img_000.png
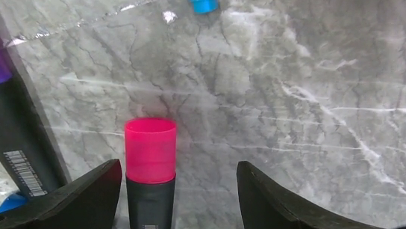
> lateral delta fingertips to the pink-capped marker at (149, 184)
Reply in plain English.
About 1.4 cm left, I think.
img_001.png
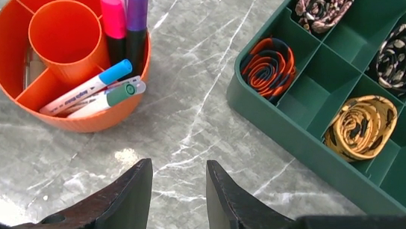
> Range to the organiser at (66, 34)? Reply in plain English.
28.6 cm from the camera.
